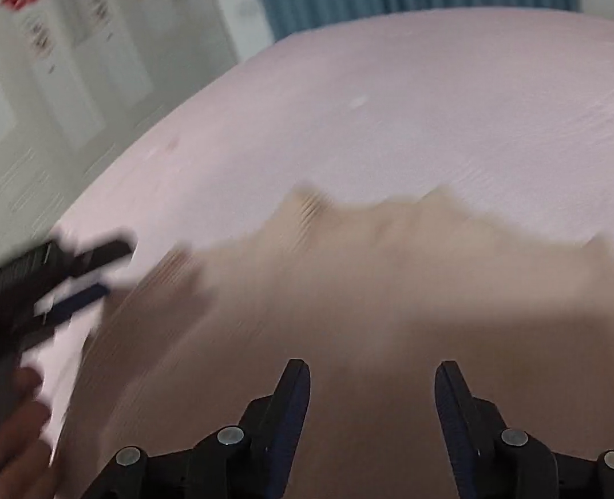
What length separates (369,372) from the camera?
6.24 inches

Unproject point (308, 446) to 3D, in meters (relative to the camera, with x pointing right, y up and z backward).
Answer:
(-0.002, -0.089, -0.143)

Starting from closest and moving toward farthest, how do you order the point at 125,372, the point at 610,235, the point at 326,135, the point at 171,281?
the point at 610,235 < the point at 125,372 < the point at 171,281 < the point at 326,135

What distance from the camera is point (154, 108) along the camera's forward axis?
1733 mm

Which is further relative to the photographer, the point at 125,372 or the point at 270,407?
the point at 125,372

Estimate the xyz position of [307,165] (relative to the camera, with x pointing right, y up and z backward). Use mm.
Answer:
(-2, 83, -343)

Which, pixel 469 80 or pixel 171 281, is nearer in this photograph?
pixel 171 281

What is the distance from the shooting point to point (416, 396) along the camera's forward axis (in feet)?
0.468

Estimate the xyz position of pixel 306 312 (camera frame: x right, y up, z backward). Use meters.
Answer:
(-0.001, -0.036, -0.200)

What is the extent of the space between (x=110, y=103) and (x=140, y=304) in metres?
1.689

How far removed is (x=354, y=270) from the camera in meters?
0.211

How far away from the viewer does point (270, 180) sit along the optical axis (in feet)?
1.124

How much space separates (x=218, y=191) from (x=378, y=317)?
254 mm

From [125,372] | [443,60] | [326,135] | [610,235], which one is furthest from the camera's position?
[443,60]

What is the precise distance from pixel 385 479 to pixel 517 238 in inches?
6.24

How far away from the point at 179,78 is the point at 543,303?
2.211 metres

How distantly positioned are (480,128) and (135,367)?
36.0 cm

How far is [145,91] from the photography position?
1.656 metres

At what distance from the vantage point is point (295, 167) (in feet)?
1.135

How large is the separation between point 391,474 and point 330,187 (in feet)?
0.738

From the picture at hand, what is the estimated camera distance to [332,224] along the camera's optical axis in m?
0.253

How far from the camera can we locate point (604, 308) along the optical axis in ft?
0.439

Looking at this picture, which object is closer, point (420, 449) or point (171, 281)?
point (420, 449)
